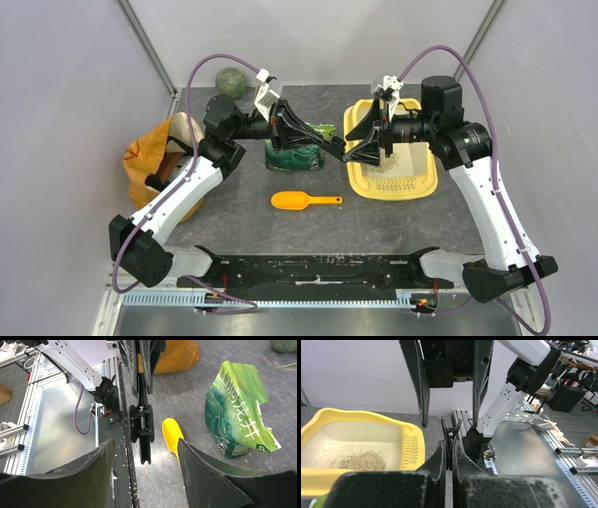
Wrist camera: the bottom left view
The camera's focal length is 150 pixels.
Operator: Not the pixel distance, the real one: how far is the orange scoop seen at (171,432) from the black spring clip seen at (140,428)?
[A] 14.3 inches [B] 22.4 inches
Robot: [A]
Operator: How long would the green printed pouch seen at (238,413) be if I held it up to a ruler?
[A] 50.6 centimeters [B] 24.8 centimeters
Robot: [B]
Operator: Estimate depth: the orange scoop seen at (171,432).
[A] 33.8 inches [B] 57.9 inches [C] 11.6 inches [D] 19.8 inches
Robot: [D]
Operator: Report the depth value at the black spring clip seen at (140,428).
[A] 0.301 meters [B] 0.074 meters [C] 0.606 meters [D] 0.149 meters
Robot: [D]
